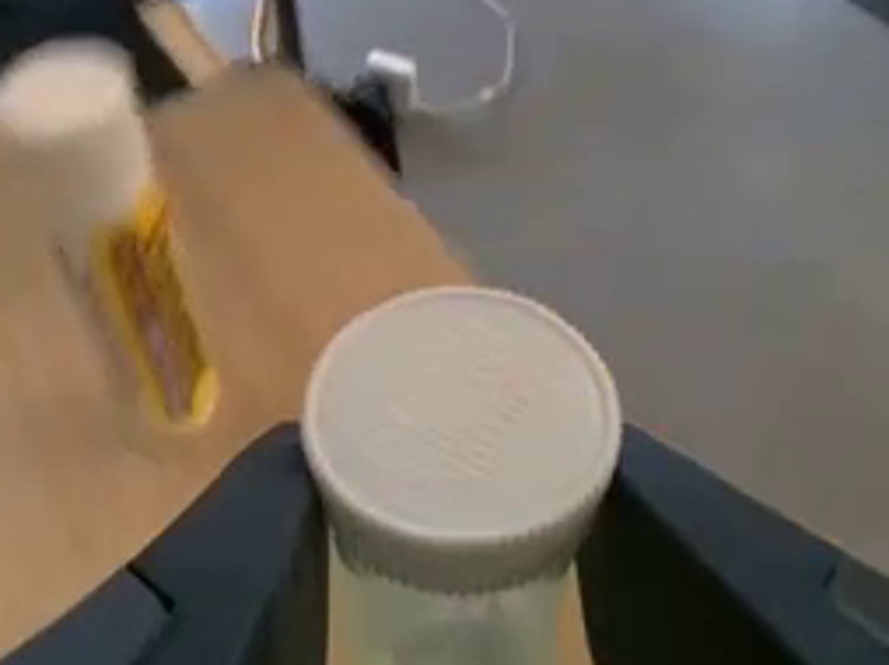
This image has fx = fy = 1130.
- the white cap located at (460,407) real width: 2.5cm
